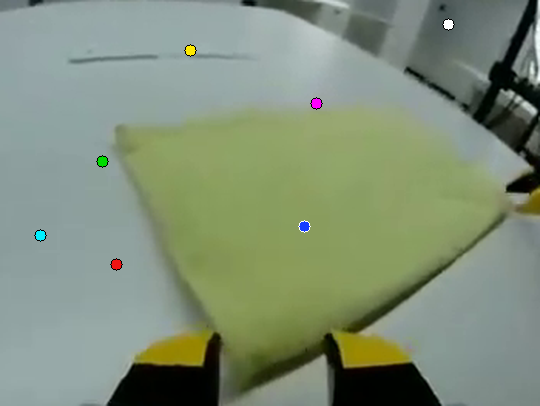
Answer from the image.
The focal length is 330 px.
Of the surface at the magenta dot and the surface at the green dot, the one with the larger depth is the surface at the magenta dot.
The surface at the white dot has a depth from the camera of one hundred forty-eight inches.
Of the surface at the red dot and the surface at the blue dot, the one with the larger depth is the surface at the blue dot.
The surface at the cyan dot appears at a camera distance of six inches.
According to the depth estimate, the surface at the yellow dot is eighteen inches from the camera.
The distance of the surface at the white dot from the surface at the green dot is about two hundred three inches.
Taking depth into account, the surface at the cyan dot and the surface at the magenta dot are thirteen inches apart.
